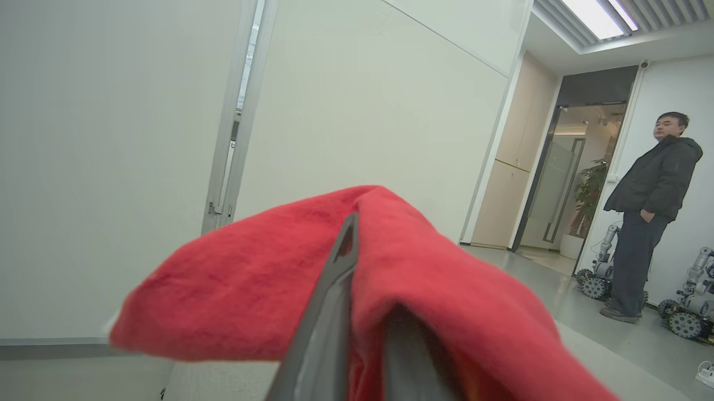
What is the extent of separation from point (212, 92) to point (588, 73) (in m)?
4.841

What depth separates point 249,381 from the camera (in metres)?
0.385

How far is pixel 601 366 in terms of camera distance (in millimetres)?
681

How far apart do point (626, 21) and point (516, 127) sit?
1508 millimetres

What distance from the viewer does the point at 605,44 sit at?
3.055 m

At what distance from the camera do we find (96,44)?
60.5 centimetres

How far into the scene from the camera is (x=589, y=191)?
3.590 m

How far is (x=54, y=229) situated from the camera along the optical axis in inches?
25.47

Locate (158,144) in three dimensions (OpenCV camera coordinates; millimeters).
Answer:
(-522, -147, 709)

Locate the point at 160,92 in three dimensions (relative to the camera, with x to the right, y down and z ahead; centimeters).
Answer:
(-50.2, -27.8, 68.6)

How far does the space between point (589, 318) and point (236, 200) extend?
2974 mm

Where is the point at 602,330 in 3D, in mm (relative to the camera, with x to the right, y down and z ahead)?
(1970, 1045, 2097)

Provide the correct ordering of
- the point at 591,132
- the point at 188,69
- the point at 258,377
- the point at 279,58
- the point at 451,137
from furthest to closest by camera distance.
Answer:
the point at 591,132
the point at 451,137
the point at 279,58
the point at 188,69
the point at 258,377

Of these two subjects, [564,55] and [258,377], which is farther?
[564,55]

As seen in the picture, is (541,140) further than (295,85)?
Yes

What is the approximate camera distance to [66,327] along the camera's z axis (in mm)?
698

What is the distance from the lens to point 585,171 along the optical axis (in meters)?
3.624

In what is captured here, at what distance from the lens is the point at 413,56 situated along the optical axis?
3.221 ft

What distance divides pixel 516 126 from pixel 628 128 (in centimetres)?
121.7

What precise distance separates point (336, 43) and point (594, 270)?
11.593ft

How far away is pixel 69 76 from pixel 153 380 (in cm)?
79.1

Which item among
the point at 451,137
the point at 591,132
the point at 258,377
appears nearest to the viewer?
the point at 258,377
